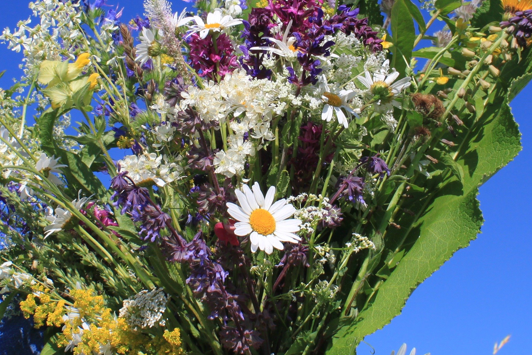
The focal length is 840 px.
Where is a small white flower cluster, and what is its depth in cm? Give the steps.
Location: (241, 103)
Opposite edges: (181, 100), (294, 103)
Apparent size = √((294 − 181)² + (103 − 100)²) = 113 px
Real size ≈ 5.8 cm
Distance = focal length × real size / apparent size = 840 × 5.8 / 113 = 43.1 cm
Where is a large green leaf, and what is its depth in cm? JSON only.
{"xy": [427, 240], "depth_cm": 45.1}
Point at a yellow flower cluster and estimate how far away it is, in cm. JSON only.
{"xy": [125, 344], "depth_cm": 45.3}
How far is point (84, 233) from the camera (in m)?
0.49
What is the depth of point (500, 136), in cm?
44.8
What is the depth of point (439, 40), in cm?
50.6
